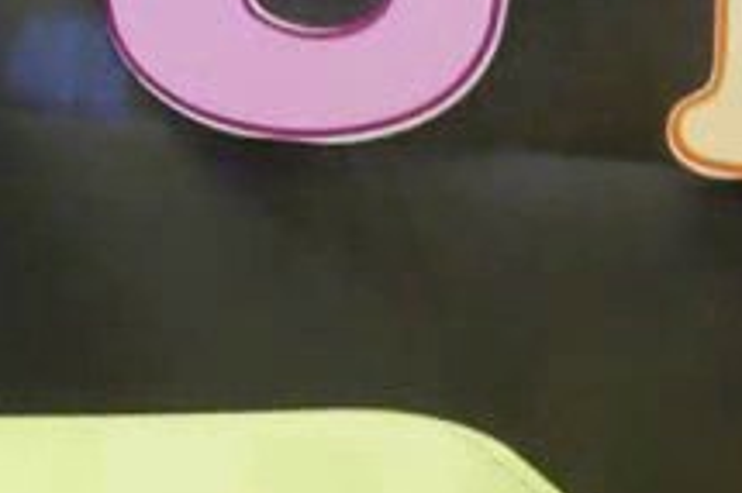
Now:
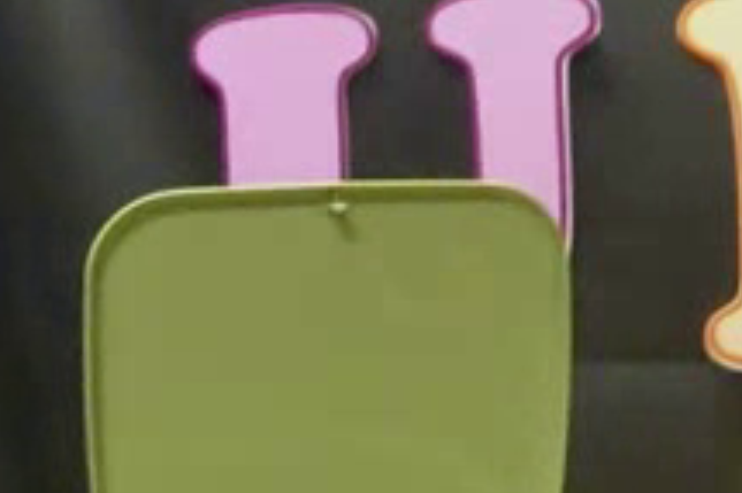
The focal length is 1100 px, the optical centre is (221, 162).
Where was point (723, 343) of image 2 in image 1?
[689, 139]
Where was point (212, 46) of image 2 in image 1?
out of view
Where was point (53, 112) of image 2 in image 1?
out of view
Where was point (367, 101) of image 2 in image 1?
out of view
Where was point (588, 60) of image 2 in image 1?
out of view
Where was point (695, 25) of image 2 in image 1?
out of view
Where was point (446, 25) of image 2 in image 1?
out of view
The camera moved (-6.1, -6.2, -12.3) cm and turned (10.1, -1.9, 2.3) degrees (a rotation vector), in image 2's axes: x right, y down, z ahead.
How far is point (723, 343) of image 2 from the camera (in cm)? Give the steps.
Match in image 1: (689, 139)
Lens distortion: too large to triangulate
Estimated depth: about 69.6 cm
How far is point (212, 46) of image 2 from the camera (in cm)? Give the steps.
Match in image 1: out of view, so can't triangulate
Estimated depth: about 83.4 cm
